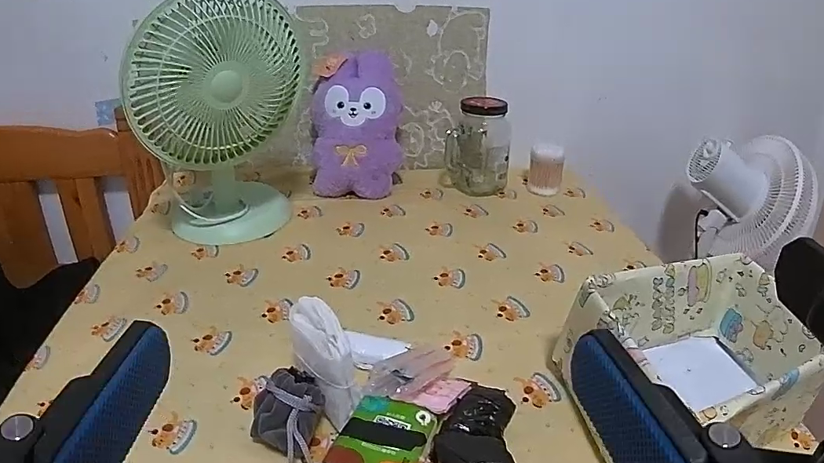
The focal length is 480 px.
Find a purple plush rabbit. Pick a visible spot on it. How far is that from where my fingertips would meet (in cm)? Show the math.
Where the fingertips would meet: at (367, 313), depth ≈ 13.1 cm
Purple plush rabbit: at (355, 129), depth ≈ 70.6 cm
Ahead = object depth − fingertip depth = 70.6 − 13.1 = 57.5 cm
Right of the fingertips ≈ -1.8 cm
Down from the fingertips ≈ -12.0 cm
Straight-line distance = √(ahead² + right² + down²) = √(57.5² + (-1.8)² + (-12.0)²) = 58.8 cm
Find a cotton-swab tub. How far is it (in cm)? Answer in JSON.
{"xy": [547, 167], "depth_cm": 72.0}
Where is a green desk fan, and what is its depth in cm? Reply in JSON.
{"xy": [214, 117], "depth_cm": 50.3}
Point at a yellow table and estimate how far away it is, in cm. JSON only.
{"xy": [442, 258], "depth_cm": 56.7}
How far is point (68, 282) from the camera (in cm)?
83.9
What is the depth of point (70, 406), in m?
0.071
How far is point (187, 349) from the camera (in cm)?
41.5
